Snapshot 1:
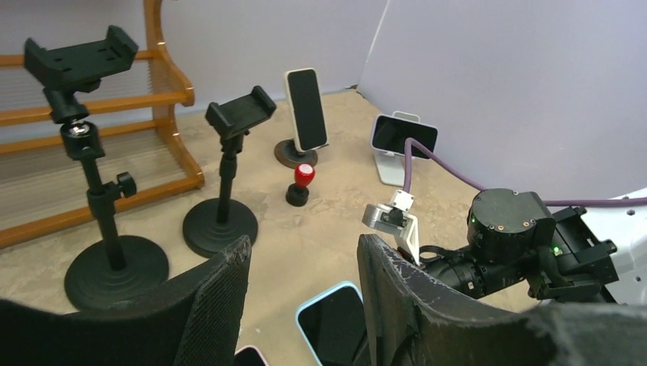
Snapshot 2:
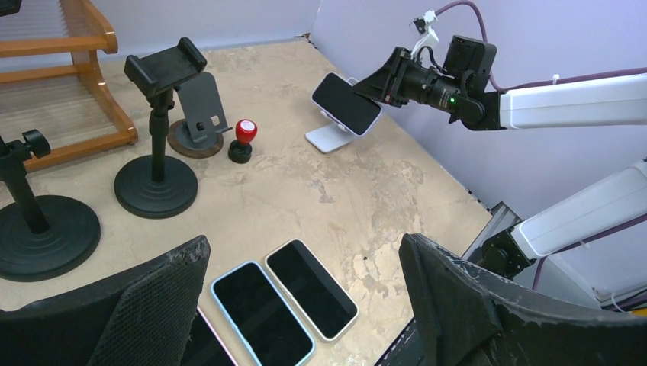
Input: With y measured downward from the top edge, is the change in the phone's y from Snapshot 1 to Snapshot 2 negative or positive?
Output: positive
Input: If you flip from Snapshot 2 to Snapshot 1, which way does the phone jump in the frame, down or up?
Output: up
